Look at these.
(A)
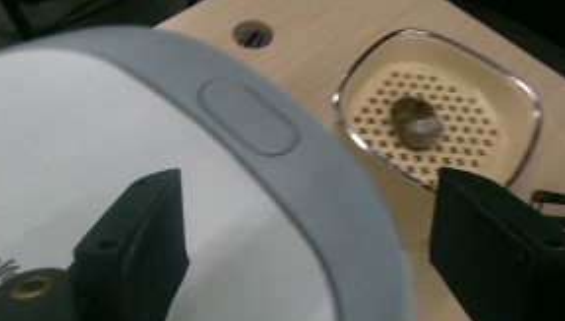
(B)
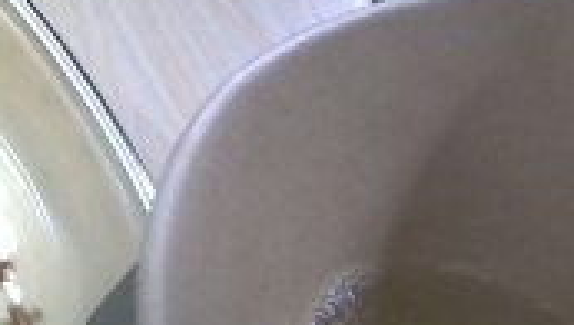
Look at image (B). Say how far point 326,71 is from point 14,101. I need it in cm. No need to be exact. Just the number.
9
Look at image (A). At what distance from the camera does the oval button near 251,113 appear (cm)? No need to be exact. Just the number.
16
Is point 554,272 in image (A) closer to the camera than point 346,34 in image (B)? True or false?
True.
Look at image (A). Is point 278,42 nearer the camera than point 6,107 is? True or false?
False.
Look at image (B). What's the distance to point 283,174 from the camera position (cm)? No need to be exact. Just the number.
10
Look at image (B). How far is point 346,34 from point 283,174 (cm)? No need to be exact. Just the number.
2
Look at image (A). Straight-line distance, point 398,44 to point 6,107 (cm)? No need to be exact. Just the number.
31
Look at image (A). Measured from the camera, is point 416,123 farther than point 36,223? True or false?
True.
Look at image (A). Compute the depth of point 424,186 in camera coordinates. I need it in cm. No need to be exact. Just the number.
29
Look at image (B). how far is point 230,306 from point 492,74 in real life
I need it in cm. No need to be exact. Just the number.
5
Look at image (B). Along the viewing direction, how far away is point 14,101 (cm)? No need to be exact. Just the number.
17
